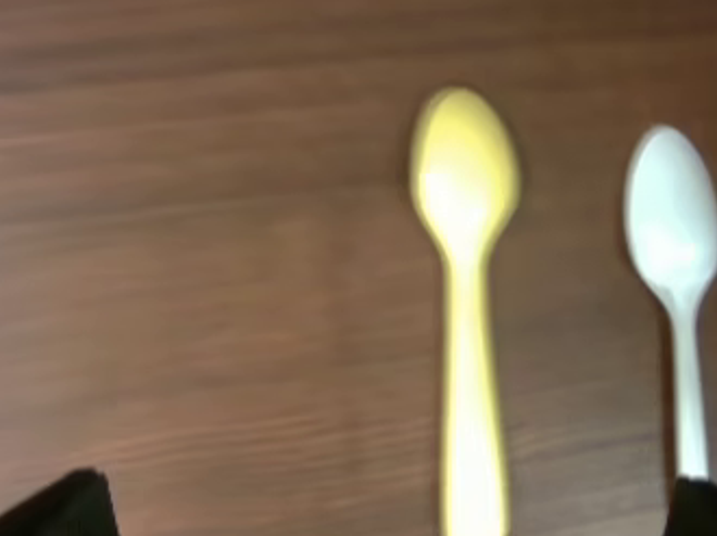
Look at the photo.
### If you flipped this picture across its vertical axis, on which side of the yellow spoon at pixel (466, 179) would the white spoon at pixel (672, 226) be: right or left?
(a) right (b) left
b

### Someone behind the camera is looking at the white spoon at pixel (672, 226). Which way should they turn their head to see the yellow spoon at pixel (466, 179), left or right?
(a) left (b) right
a

